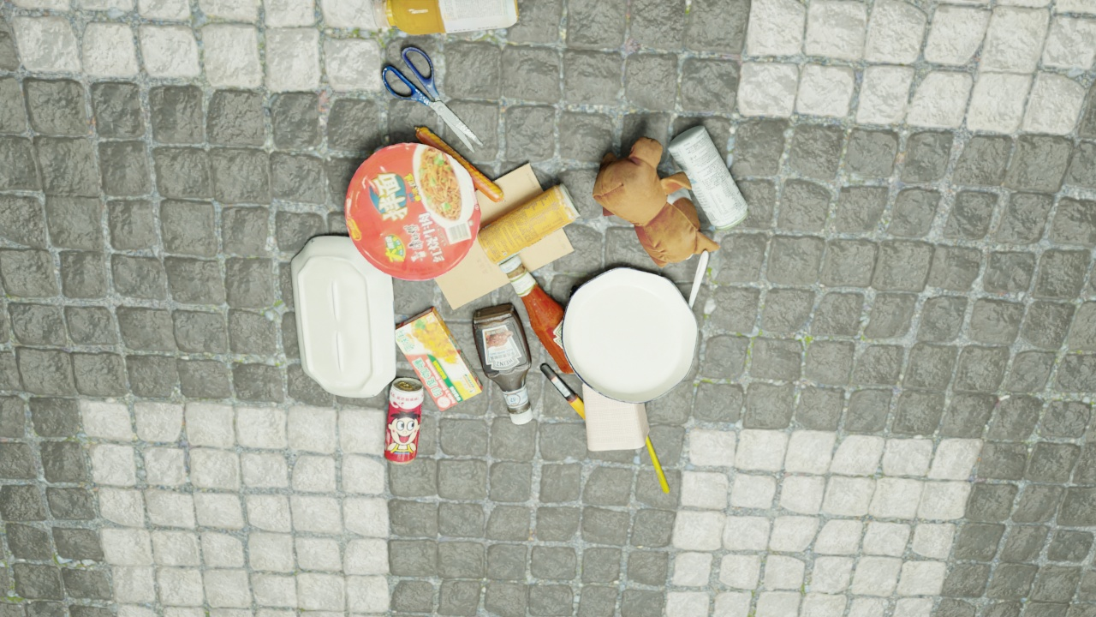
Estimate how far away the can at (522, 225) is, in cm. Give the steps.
Opposite edges: (483, 250), (571, 198)
True size ≈ 14.7 cm
Apparent size = sqrt((571 - 483)^2 + (250 - 198)^2) = 102 px
Focal length ≈ 790 px
Depth = focal length * true size / apparent size = 790 * 14.7 / 102 = 113.9 cm
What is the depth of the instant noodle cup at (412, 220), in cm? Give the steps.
Opposite edges: (412, 142), (412, 280)
True size ≈ 19.7 cm
Apparent size = 280 - 142 = 138 px
Depth = focal length * true size / apparent size = 790 * 19.7 / 138 = 112.8 cm
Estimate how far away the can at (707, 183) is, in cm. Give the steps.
Opposite edges: (683, 131), (736, 225)
True size ≈ 15.5 cm
Apparent size = sqrt((736 - 683)^2 + (225 - 131)^2) = 108 px
Depth = focal length * true size / apparent size = 790 * 15.5 / 108 = 113.4 cm
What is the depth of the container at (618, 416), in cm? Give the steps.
Opposite edges: (589, 387), (590, 450)
True size ≈ 9.9 cm
Apparent size = sqrt((590 - 589)^2 + (450 - 387)^2) = 63 px
Depth = focal length * true size / apparent size = 790 * 9.9 / 63 = 124.1 cm
